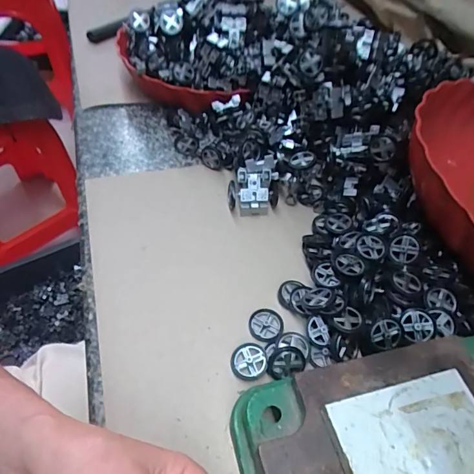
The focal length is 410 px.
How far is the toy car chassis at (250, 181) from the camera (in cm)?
41.4
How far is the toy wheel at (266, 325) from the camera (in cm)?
33.3
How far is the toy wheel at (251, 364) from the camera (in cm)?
31.0
